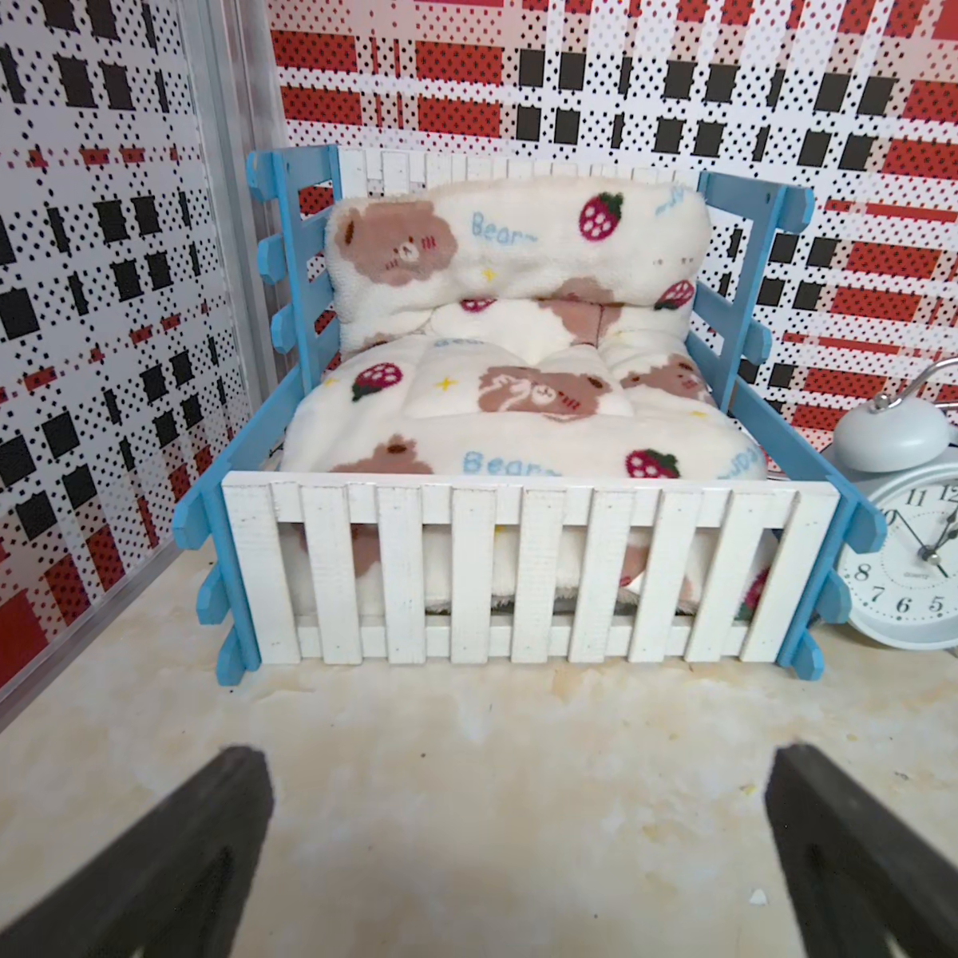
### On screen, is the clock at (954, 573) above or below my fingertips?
The clock at (954, 573) appears above the fingertips in the picture.

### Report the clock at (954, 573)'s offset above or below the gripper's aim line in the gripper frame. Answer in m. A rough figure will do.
It's 0.09 m down in the gripper's frame.

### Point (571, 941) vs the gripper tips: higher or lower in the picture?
Point (571, 941) is lower in the picture.

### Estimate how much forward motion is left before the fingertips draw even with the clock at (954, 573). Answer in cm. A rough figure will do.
Around 17 cm forward.

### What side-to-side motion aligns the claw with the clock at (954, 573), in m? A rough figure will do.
For the clock at (954, 573): 0.24 m right.

